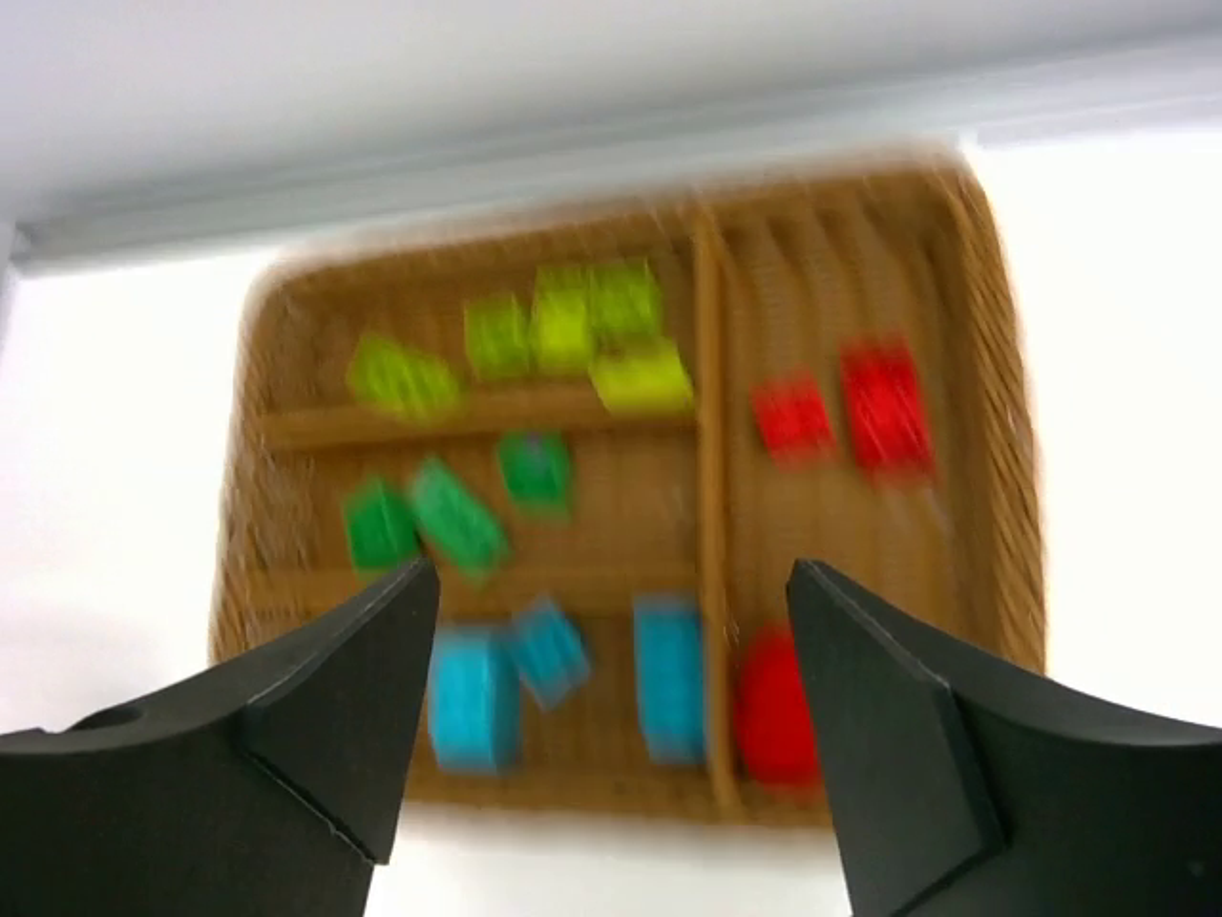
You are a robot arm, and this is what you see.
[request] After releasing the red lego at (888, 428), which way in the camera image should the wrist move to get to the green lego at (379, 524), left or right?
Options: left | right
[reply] left
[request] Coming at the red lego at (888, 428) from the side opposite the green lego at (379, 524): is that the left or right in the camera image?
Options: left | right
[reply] right
